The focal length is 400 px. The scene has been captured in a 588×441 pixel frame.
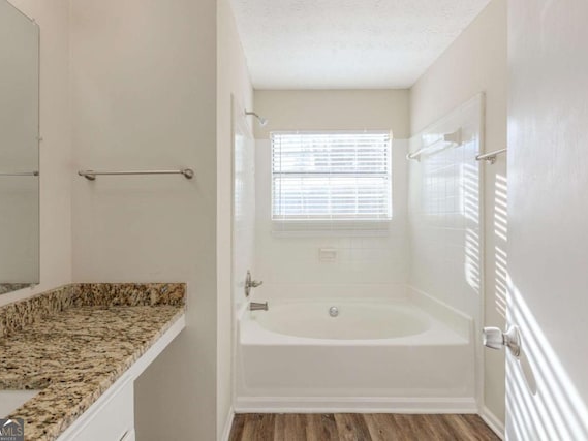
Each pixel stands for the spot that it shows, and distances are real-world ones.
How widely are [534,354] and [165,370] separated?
150 cm

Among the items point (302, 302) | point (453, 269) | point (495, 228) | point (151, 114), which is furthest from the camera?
point (302, 302)

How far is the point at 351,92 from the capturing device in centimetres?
365

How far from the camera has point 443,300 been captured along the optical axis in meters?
2.92

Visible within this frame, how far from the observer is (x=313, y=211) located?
3642 millimetres

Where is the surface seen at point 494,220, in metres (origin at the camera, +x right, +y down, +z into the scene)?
(1.12, 0.00, 2.24)

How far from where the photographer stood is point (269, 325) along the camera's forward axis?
3187mm

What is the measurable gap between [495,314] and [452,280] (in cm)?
57

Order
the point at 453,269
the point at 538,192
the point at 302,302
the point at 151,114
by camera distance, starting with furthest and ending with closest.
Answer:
the point at 302,302, the point at 453,269, the point at 151,114, the point at 538,192

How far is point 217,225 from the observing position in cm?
182

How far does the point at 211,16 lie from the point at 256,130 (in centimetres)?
186

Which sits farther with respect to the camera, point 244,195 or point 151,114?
point 244,195

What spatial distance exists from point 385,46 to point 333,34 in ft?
1.41

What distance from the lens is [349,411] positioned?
7.94 feet

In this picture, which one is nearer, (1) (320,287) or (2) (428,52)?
(2) (428,52)

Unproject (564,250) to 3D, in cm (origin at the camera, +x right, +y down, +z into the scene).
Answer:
(50, 6, 75)

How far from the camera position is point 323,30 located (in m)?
2.53

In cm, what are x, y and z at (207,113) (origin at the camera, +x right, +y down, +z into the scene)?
(-39, -48, 178)

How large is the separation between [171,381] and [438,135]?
246cm

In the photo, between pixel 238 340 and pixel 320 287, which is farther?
pixel 320 287

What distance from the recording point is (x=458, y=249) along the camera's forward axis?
2.70 metres

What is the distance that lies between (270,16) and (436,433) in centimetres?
257

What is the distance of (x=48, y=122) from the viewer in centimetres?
161
